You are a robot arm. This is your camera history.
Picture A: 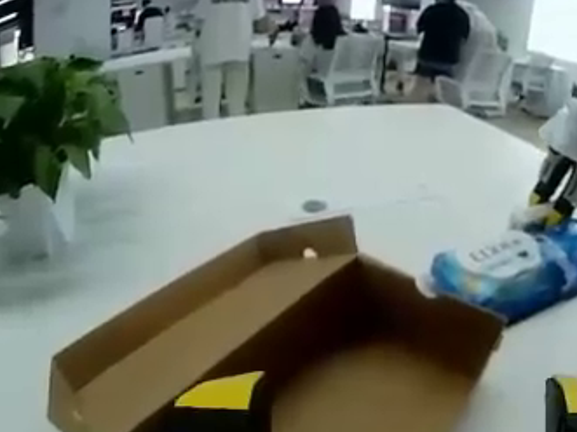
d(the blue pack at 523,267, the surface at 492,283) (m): 0.045
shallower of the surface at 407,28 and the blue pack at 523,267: blue pack at 523,267
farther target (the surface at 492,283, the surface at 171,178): surface at 171,178
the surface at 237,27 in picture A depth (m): 2.460
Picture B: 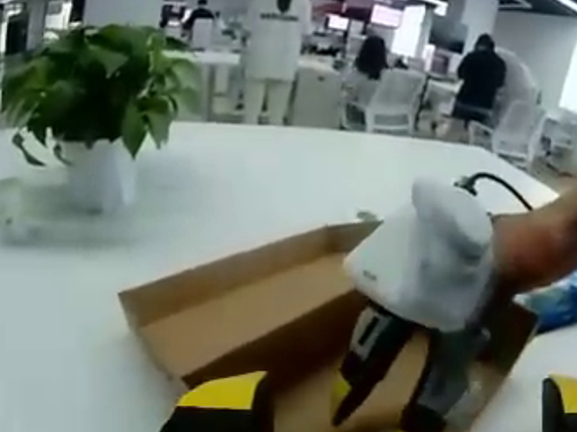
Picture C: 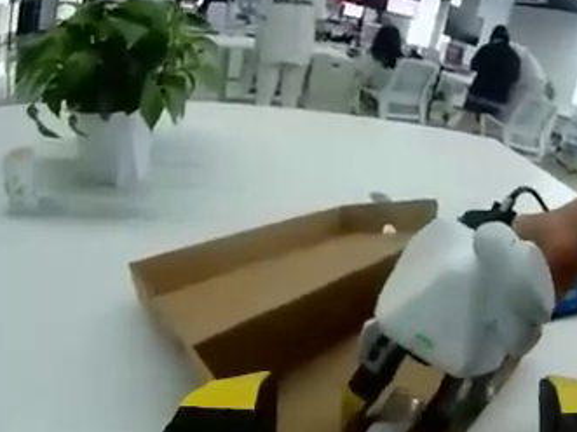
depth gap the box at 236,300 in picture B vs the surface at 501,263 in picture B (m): 0.193
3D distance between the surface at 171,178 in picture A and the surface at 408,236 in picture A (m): 0.481
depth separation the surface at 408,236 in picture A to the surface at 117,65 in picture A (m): 2.341
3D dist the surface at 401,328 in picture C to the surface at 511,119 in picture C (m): 3.265
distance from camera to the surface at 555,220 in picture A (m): 0.410
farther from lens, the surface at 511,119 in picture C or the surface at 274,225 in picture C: surface at 511,119 in picture C
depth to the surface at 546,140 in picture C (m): 2.803
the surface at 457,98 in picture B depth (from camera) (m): 3.238
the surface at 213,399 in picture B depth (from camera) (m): 0.091
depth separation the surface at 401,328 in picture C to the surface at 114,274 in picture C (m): 0.244
